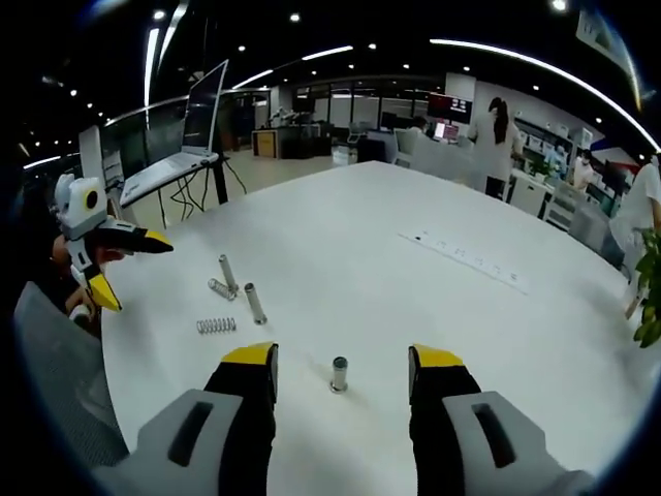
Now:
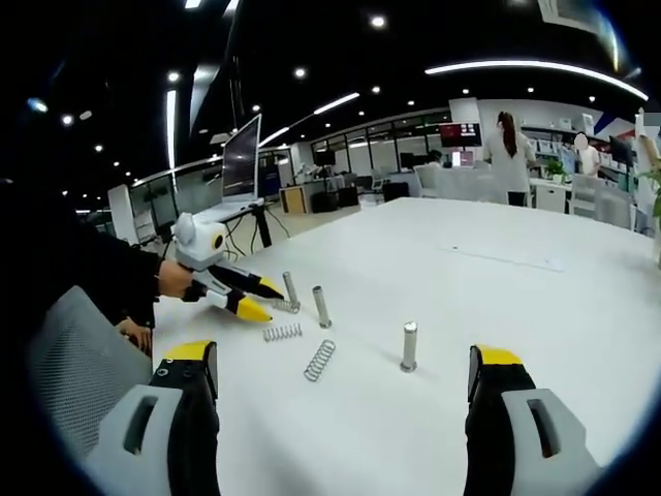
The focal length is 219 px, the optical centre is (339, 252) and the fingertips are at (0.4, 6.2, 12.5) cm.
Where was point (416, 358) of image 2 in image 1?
[347, 380]
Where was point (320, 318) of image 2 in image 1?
[254, 314]
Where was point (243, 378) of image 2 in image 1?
[174, 376]
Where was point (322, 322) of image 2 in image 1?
[257, 318]
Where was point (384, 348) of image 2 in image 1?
[316, 359]
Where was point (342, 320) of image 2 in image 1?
[278, 316]
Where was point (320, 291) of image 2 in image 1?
[253, 290]
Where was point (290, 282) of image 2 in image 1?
[228, 266]
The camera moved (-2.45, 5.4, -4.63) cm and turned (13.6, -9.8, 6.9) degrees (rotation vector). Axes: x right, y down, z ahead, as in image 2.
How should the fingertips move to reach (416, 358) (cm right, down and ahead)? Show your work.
Same point in image 1: (347, 380)
Lens distortion: significant, but it mostly cancels in the depth
Without the rotation = (347, 380) rotated by (-13.6, 9.8, -6.9) degrees = (414, 464)
Shift in y = 464 - 358 = 106 px
Pixels from centre = 464 - 252 = 212 px
Depth = (focal length * move down - pixels from centre * move ahead) / shift = (219 * 5.4 - 212 * (-4.63)) / 106 = (1182.6 - (-981.56)) / 106 = 2164.16 / 106 = 20.4 cm
Right of the camera ~ 8.2 cm
Down from the camera ~ 11.2 cm
Offset = (right, down, depth) - fingertips = (8.2, 11.2, 20.4) - (0.4, 6.2, 12.5) = (7.8, 5.0, 7.9) cm
Is that point where the fingertips would close? no
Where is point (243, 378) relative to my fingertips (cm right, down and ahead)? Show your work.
Same point in image 1: (174, 376)
Lens distortion: too large to triangulate
Depth ~ 20.2 cm
Right of the camera ~ -10.9 cm
Down from the camera ~ 14.3 cm
Offset = (right, down, depth) - fingertips = (-10.9, 14.3, 20.2) - (0.4, 6.2, 12.5) = (-11.3, 8.1, 7.7) cm
Is that point where the fingertips would close? no
